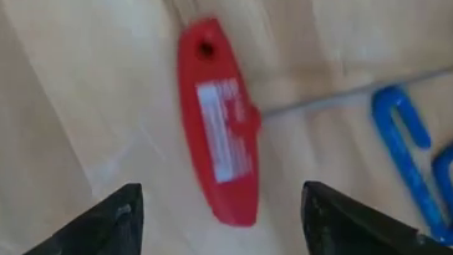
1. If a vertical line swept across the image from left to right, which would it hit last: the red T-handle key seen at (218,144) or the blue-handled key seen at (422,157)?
The blue-handled key.
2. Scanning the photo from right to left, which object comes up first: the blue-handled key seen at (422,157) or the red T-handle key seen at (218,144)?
The blue-handled key.
